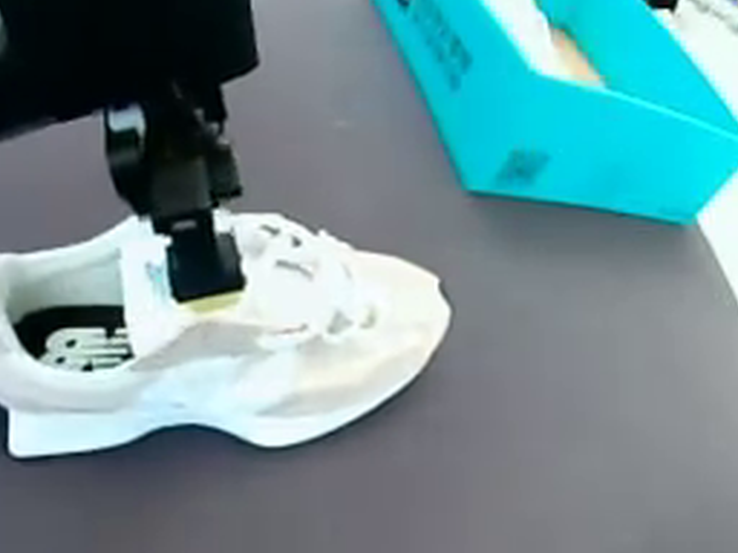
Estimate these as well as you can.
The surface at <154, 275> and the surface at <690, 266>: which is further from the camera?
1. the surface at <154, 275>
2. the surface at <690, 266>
2
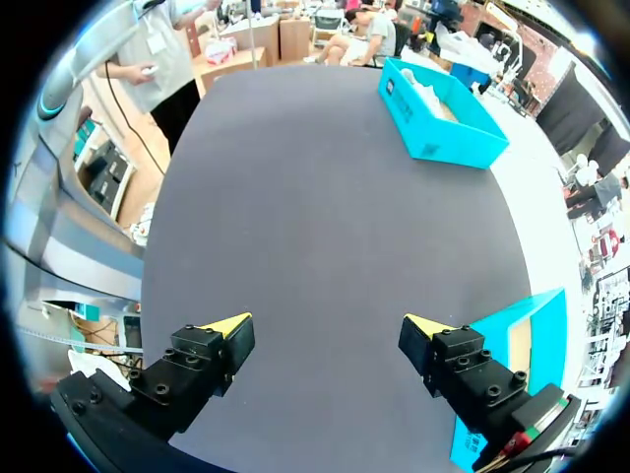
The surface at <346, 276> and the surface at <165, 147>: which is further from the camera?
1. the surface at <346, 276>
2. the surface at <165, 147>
2
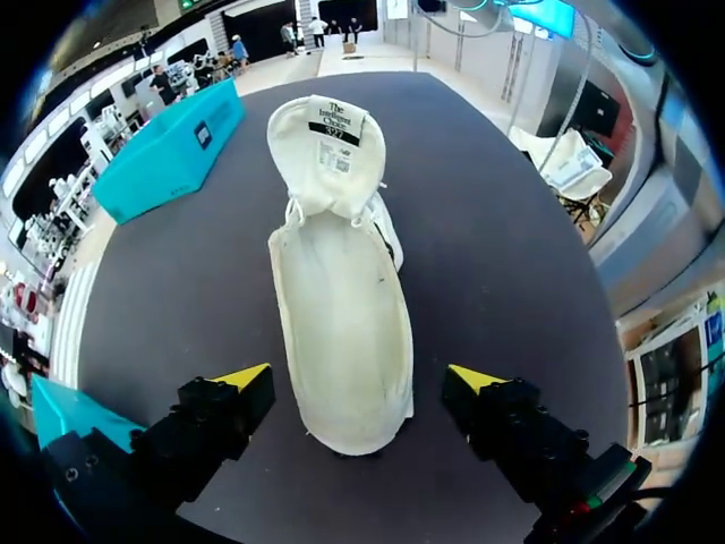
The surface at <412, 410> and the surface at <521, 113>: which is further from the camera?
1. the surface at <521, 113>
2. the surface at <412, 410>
1
